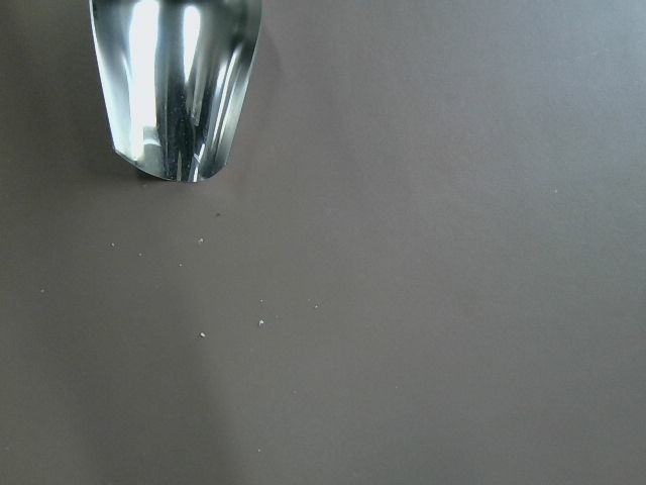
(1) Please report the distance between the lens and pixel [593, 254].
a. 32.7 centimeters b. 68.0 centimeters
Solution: a. 32.7 centimeters
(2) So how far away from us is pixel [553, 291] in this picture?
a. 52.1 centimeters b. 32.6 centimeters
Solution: b. 32.6 centimeters
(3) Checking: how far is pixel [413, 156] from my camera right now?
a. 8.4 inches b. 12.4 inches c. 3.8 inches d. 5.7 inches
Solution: b. 12.4 inches
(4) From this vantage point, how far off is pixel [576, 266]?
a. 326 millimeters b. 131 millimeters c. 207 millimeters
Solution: a. 326 millimeters
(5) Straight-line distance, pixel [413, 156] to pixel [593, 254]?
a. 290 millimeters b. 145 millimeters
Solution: b. 145 millimeters
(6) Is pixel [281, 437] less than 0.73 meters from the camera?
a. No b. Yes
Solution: b. Yes
